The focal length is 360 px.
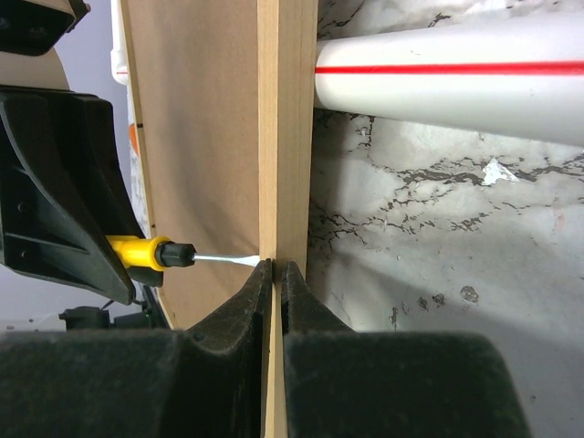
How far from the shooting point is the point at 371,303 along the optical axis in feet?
0.488

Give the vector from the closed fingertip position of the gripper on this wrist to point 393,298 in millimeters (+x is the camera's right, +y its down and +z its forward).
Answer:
(44, 10, -11)

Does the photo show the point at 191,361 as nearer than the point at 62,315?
Yes

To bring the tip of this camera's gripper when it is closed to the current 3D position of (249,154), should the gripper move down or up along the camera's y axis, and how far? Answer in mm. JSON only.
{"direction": "up", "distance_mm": 52}

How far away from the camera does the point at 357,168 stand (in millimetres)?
149

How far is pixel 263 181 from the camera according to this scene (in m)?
0.142

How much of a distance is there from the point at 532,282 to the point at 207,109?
0.189 metres

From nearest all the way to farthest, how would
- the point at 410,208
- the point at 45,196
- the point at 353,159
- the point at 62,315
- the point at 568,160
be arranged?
the point at 568,160
the point at 410,208
the point at 353,159
the point at 45,196
the point at 62,315

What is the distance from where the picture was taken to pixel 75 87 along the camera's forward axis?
67.0 cm

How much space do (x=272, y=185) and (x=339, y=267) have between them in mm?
54

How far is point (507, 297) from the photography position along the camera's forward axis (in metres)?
0.101

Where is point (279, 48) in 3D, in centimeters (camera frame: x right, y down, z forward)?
(-0.5, -5.8, 12.0)

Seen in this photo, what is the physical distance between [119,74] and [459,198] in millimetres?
579

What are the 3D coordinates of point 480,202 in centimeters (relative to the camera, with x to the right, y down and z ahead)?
(5.5, -0.6, 10.5)

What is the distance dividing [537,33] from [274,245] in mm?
104

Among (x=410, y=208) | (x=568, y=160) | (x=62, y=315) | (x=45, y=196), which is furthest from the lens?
(x=62, y=315)

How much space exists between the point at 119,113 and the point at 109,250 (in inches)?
24.47

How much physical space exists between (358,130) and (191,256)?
11.1cm

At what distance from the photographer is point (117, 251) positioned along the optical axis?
0.201 m

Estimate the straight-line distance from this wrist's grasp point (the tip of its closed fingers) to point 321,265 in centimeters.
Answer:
3.5

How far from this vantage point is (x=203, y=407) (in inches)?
1.56

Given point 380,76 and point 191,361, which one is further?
point 380,76

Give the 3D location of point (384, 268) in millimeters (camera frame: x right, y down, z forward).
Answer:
(35, 19, 141)

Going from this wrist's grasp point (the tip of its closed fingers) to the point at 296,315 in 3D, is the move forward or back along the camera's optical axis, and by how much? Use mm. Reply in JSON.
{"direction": "back", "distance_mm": 60}

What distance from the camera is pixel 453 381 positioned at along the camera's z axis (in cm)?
3.2

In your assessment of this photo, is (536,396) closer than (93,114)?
Yes

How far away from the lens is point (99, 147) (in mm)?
218
